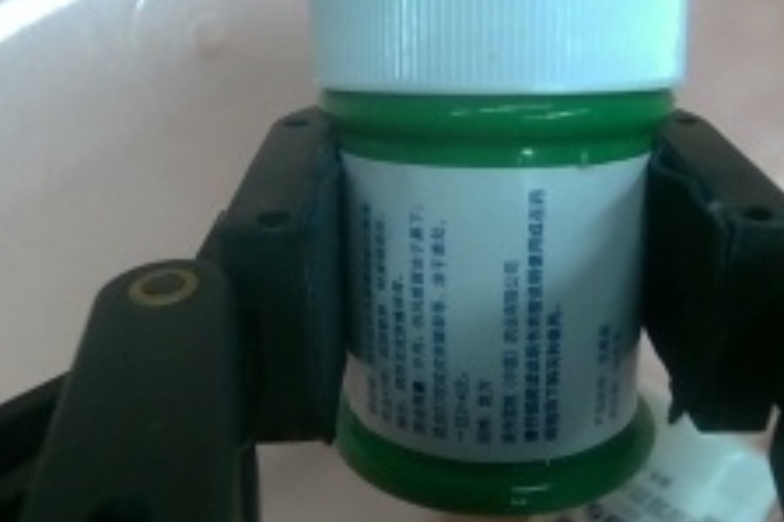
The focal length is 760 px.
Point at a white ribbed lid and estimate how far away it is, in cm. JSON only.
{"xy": [509, 26], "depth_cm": 8.0}
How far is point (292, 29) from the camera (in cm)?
13.0
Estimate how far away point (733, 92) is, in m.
0.139
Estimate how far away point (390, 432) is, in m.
0.095
